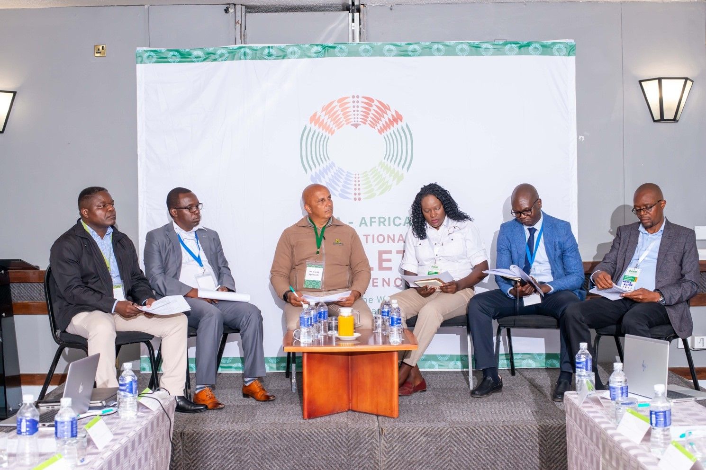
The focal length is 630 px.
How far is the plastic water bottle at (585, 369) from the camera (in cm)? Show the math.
Opposite edges: (584, 342), (585, 396)
Actual span ~ 21.6 cm
Span in pixels = sqrt((585 - 584)**2 + (396 - 342)**2) = 54 px
Depth = focal length * actual span / span in pixels = 630 * 21.6 / 54 = 252.0 cm
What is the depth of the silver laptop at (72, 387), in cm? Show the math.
Opposite edges: (90, 355), (79, 413)
Actual span ~ 21.1 cm
Span in pixels = sqrt((90 - 79)**2 + (413 - 355)**2) = 59 px
Depth = focal length * actual span / span in pixels = 630 * 21.1 / 59 = 225.3 cm
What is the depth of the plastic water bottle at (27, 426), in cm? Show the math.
Opposite edges: (28, 394), (27, 467)
Actual span ~ 21.0 cm
Span in pixels = sqrt((28 - 27)**2 + (467 - 394)**2) = 73 px
Depth = focal length * actual span / span in pixels = 630 * 21.0 / 73 = 181.2 cm
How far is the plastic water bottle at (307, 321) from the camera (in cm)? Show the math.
Opposite edges: (305, 303), (306, 344)
Actual span ~ 21.9 cm
Span in pixels = sqrt((306 - 305)**2 + (344 - 303)**2) = 41 px
Depth = focal length * actual span / span in pixels = 630 * 21.9 / 41 = 336.5 cm
